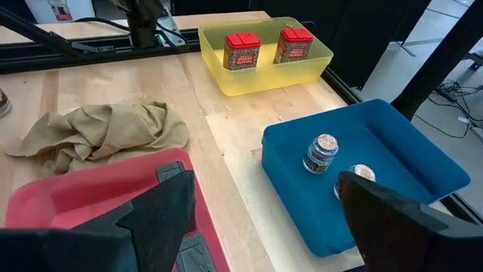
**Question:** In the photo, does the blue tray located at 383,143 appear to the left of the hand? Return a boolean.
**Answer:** false

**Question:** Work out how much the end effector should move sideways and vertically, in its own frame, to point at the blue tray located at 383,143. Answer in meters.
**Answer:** right by 0.252, down by 0.115

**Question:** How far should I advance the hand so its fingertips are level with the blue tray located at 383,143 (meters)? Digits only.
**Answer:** 0.324

